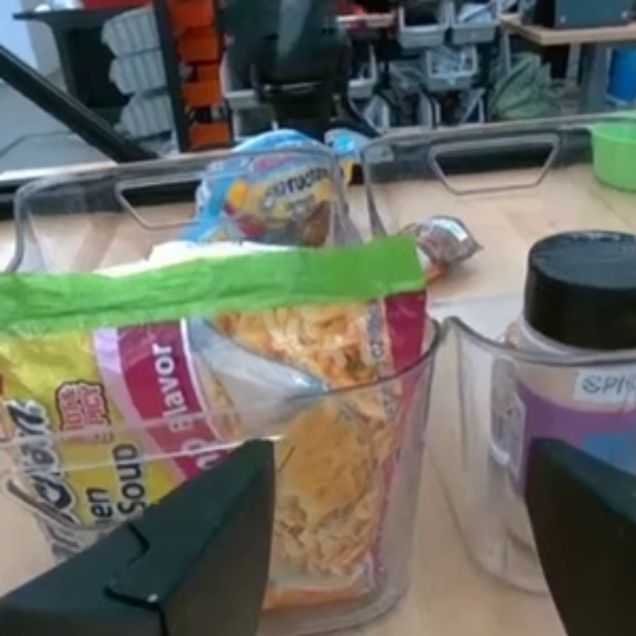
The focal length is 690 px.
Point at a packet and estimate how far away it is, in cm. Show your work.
Pixel: (162, 363)
Endpoints: (23, 450), (419, 413)
Size in pixels = sqrt((419 - 23)^2 + (450 - 413)^2) = 398 px
Actual size ≈ 10.2 cm
Distance from the camera = focal length * actual size / size in pixels = 690 * 10.2 / 398 = 17.7 cm
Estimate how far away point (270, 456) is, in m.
0.098
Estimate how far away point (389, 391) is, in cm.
17.9
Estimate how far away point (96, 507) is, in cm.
18.3
